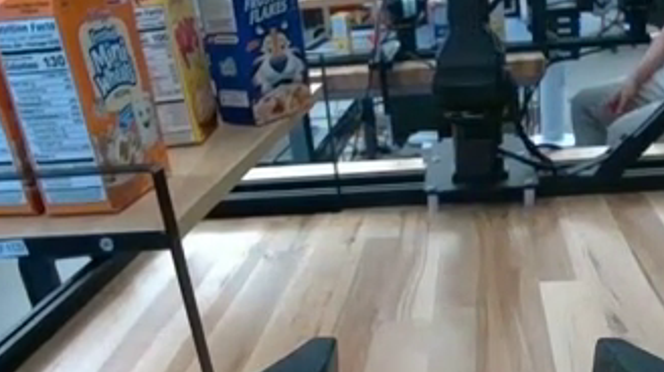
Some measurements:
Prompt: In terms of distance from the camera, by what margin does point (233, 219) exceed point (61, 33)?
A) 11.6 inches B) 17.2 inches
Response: B)

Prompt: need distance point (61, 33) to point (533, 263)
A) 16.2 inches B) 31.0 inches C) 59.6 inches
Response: A)

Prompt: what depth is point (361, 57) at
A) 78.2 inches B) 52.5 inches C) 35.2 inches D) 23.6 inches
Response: A)

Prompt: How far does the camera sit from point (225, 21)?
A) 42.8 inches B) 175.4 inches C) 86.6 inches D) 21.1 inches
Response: D)

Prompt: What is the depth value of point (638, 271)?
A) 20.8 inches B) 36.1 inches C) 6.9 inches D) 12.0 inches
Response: A)

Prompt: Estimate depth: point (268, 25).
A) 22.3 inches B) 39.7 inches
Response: A)

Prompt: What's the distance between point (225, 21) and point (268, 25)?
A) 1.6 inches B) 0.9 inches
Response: A)

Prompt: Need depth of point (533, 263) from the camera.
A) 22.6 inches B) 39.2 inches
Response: A)

